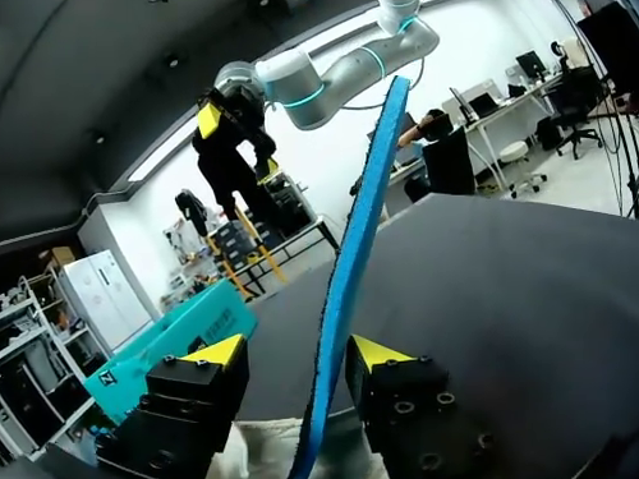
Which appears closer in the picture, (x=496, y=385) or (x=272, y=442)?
(x=272, y=442)

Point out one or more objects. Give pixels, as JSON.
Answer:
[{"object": "insole", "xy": [348, 294]}]

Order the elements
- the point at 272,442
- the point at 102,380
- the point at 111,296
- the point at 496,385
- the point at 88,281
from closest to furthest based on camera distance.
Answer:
the point at 272,442 → the point at 496,385 → the point at 102,380 → the point at 88,281 → the point at 111,296

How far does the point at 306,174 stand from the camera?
3.124m

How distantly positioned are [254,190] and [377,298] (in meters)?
1.972

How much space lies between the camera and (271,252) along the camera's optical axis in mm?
2778

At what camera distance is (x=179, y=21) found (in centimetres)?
188.4

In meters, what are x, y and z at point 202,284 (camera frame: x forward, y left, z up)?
(2.954, 1.374, -0.536)

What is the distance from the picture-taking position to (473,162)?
9.888 feet

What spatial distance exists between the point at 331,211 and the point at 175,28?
2873 mm

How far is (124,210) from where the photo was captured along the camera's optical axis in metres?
3.187

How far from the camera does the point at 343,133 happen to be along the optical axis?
3.014 meters

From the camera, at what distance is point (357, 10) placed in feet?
7.617

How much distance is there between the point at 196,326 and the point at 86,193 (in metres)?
3.904

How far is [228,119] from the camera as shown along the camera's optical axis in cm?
33.8

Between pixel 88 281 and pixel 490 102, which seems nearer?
pixel 88 281

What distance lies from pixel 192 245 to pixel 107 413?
3.246m

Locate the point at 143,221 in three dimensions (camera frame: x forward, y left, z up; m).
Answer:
(3.378, 2.582, 0.259)
